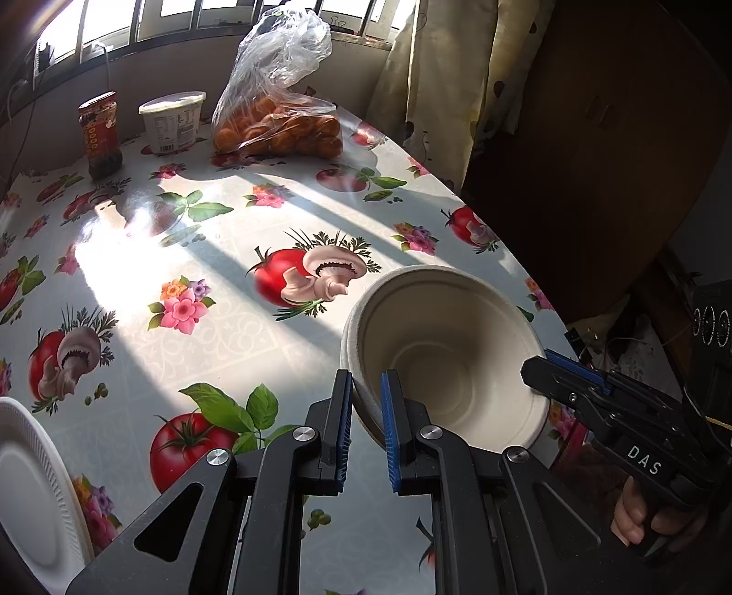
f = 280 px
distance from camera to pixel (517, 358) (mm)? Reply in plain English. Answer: Pixel (517, 358) lies at roughly 168 mm from the camera.
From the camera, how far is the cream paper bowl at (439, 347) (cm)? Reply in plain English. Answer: The cream paper bowl at (439, 347) is at a depth of 19.3 cm.
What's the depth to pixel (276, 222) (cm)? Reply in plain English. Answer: In camera coordinates, pixel (276, 222) has a depth of 27.1 cm.
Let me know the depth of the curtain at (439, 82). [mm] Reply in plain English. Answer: The curtain at (439, 82) sits 434 mm from the camera.
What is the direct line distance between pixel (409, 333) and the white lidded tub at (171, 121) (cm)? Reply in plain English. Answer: A string stretched from pixel (409, 333) to the white lidded tub at (171, 121) would measure 44.5 cm.
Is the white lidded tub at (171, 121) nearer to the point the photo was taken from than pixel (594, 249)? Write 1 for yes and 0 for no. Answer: 1
